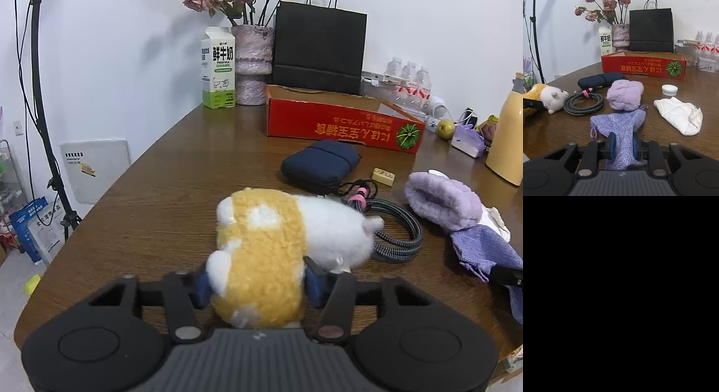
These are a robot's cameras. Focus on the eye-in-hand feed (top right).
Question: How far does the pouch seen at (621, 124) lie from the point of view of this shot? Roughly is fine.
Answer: Around 16 centimetres.

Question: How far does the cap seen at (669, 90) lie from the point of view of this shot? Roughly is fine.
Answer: Around 29 centimetres.

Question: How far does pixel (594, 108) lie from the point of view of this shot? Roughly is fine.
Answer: Around 25 centimetres.

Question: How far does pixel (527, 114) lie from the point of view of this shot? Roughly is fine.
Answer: Around 23 centimetres.

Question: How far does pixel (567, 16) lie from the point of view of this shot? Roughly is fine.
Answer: Around 92 centimetres.

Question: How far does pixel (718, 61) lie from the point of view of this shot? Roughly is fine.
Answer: Around 55 centimetres.

